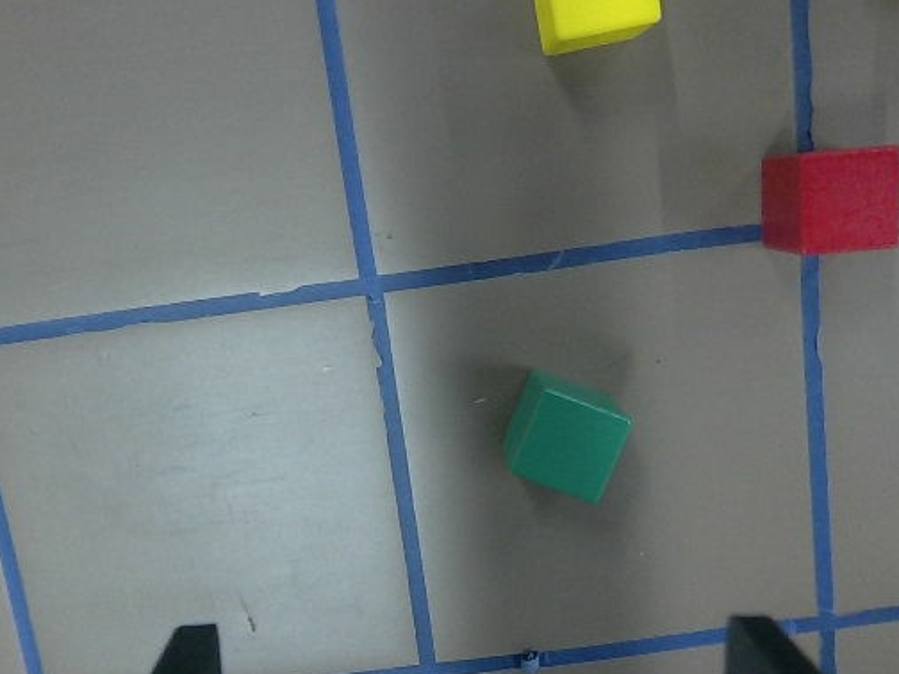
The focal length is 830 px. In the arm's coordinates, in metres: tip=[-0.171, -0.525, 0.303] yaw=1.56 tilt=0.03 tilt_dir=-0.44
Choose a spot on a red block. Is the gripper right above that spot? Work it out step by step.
Red block: pixel (828, 200)
Where the gripper would land: (434, 368)
Offset right in the image ≈ 0.191 m
Offset up in the image ≈ 0.087 m
Image right, in the arm's axes = (cos(yaw), sin(yaw)) = (cos(1.56), sin(1.56)) = (0.011, 1.000)
Image up, in the arm's axes = (-sin(yaw), cos(yaw)) = (-1.000, 0.011)
Move = offset right × image right + offset up × image up = 0.191 × (0.011, 1.000) + 0.087 × (-1.000, 0.011) = (-0.085, 0.192) m
Goal = tip + move = (-0.171, -0.525) + (-0.085, 0.192) = (-0.256, -0.333) m
Length of the move = √((-0.085)² + 0.192²) = 0.210 m
Lined up (within 0.02 m)? 0.210 ≥ 0.02, so no
